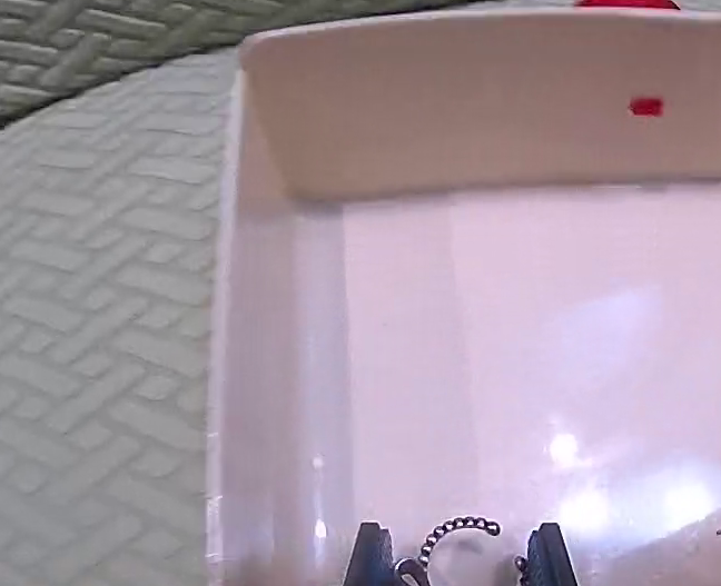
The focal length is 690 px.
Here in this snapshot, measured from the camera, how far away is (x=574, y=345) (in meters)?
0.149

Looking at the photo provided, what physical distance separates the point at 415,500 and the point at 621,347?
0.058 m

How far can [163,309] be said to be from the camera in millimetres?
167

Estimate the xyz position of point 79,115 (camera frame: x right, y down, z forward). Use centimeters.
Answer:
(-9.2, -5.9, 20.6)

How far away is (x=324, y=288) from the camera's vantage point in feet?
0.531

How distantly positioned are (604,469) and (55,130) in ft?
0.624

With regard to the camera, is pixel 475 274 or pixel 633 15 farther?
pixel 475 274

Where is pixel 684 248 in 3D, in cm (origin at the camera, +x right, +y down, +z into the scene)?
(8.0, -1.3, 15.6)

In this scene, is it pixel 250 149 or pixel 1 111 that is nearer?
pixel 250 149

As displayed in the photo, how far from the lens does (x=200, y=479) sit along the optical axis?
0.479 feet

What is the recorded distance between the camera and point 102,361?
6.41 inches

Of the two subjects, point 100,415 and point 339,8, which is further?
point 339,8

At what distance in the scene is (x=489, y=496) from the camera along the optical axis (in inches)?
5.36

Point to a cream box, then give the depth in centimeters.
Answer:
[258, 305], 12.7 centimeters

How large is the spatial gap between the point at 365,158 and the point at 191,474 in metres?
0.082

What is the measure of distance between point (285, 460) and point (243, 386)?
0.099ft

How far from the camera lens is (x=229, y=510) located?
9.6cm

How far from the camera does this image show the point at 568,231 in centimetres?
16.1
